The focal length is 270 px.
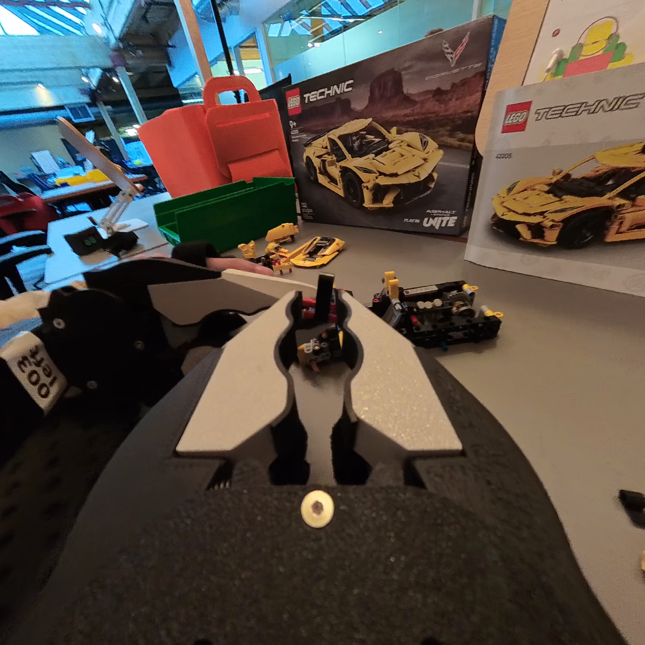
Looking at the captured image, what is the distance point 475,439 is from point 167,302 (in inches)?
6.08

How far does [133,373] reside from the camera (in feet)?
0.53

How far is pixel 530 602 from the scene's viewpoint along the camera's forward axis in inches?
1.56

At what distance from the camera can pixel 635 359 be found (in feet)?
0.72

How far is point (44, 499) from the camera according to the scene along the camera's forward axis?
0.18 meters

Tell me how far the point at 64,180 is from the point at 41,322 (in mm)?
4206

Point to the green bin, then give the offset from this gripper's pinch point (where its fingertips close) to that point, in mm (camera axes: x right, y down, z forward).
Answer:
[226, 212], offset (-196, -211, 406)

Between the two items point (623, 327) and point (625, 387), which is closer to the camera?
point (625, 387)

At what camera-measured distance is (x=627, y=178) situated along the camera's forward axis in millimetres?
253

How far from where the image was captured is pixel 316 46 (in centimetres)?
415.2

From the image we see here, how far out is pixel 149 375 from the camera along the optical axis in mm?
164

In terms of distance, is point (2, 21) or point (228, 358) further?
point (2, 21)

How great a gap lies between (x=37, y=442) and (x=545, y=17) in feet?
2.12

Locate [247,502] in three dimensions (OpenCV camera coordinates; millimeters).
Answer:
(-14, 33, 50)

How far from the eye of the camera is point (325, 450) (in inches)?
7.80

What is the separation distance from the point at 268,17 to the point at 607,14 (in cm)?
607.0

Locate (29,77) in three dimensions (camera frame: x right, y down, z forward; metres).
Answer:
(-4.674, -3.898, 4.310)

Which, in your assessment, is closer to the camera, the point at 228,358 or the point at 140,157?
the point at 228,358
